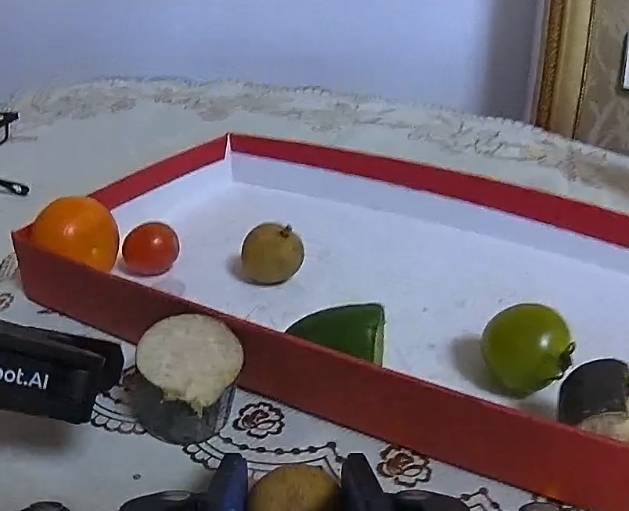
In the real scene, point (x=530, y=235) and point (x=623, y=136) are separated by 629 millimeters, point to point.
The z-distance from the camera to point (x=623, y=136) is 804 millimeters.
Point (x=530, y=235) sits 316 millimeters from the camera.
Between point (x=99, y=62) and point (x=431, y=307), the object deeper in the scene is point (x=99, y=62).
Measured from the camera, the closer of point (x=466, y=435) and point (x=115, y=413) is point (x=466, y=435).
The distance from point (x=466, y=435) to point (x=115, y=413) is 118 millimeters.
The distance from the camera to point (x=246, y=292) is 263 millimeters.
